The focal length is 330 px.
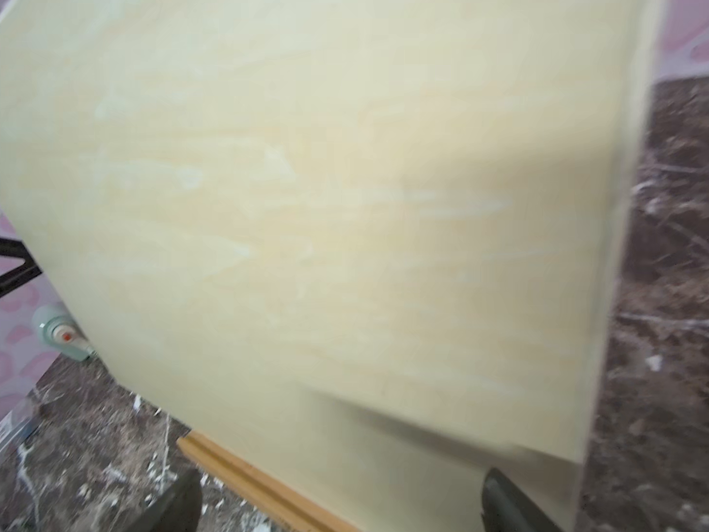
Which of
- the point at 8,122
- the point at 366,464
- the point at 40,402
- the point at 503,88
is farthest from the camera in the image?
the point at 40,402

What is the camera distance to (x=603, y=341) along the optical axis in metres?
0.080

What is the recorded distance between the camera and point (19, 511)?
1.299 feet

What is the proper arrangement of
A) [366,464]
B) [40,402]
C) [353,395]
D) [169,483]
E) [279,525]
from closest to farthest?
1. [353,395]
2. [366,464]
3. [279,525]
4. [169,483]
5. [40,402]

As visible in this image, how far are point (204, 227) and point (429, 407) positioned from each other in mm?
111

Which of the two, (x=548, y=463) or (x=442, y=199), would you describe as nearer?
(x=442, y=199)

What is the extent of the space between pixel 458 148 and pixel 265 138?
2.26 inches

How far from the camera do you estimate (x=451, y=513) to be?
143 millimetres

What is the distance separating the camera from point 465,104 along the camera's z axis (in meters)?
0.070

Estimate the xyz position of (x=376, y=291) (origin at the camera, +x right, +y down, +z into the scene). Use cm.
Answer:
(0.7, 0.8, 10.5)

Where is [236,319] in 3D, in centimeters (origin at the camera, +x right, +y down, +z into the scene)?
(-5.9, 2.4, 15.8)

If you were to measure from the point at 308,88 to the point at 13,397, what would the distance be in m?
0.850

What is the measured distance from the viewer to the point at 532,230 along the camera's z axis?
0.247 ft

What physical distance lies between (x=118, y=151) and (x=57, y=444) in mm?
519

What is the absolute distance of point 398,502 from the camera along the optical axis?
0.162 meters

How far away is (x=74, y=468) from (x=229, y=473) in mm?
287

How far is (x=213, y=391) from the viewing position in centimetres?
22.1

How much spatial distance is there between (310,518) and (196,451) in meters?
0.149

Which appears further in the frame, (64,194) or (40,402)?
(40,402)

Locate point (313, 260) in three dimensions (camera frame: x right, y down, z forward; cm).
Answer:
(-1.5, -0.2, 11.3)

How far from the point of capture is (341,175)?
0.092 m

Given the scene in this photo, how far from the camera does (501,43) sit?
2.46 inches

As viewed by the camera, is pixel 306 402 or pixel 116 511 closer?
pixel 306 402
